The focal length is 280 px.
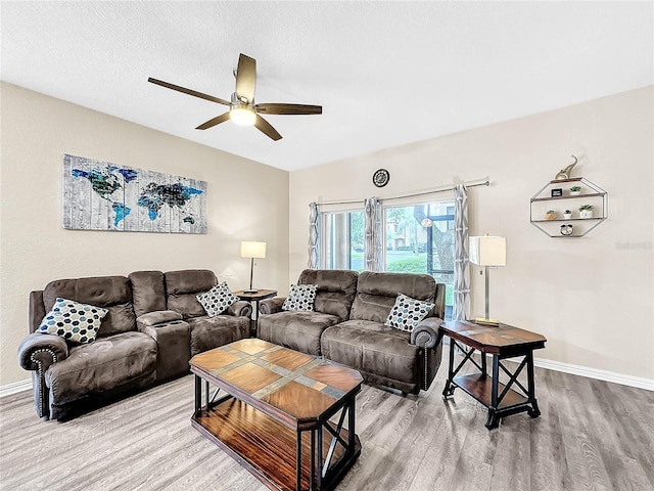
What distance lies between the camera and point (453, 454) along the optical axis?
189 cm

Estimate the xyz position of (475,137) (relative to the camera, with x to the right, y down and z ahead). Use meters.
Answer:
(1.98, -1.43, 3.77)

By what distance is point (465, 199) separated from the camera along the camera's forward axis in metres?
3.73

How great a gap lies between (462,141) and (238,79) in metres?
3.07

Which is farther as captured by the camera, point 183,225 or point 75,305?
point 183,225

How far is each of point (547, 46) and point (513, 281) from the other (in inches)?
96.3

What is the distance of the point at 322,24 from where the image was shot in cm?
202

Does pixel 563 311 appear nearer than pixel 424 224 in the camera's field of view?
Yes

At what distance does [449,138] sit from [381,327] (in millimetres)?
2783

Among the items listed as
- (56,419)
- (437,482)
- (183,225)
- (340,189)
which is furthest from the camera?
(340,189)

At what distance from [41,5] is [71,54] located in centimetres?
51

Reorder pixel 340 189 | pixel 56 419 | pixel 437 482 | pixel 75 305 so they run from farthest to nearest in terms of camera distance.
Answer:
pixel 340 189
pixel 75 305
pixel 56 419
pixel 437 482

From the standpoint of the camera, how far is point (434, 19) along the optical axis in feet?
6.47

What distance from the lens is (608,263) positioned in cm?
299

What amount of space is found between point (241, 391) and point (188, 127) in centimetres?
338

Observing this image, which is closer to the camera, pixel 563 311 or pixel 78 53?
pixel 78 53

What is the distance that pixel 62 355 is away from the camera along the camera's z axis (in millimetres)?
2268

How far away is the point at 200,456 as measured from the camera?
186 cm

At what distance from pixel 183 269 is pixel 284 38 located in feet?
10.6

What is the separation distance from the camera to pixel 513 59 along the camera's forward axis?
239 cm

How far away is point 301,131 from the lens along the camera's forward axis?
388 cm

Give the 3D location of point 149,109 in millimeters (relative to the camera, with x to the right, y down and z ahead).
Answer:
(-2027, -1548, 3242)

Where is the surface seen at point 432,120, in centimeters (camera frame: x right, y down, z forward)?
(132, -156, 354)
